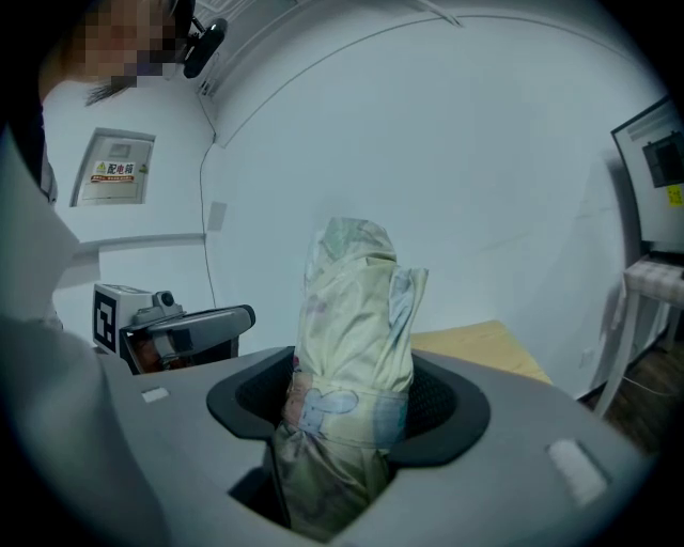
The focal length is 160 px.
Depth to the spot at (462, 270), please. I need it in centimetres.
roughly 42.7 cm
Depth to the spot at (233, 253), please. I need it in centimetres.
roughly 88.0 cm
Depth to the spot at (467, 241), please. I need it in centimetres.
roughly 41.1 cm
Depth to the spot at (373, 217), please. I need it in centimetres.
roughly 52.1 cm
Depth to the spot at (205, 234), please. I need it in centimetres.
roughly 83.5 cm
Depth to the spot at (477, 271), please. I need it in centimetres.
roughly 40.8 cm
what is distance between the spot at (233, 253) and the spot at (205, 234)
I need it in centimetres.
roughly 24.6 cm
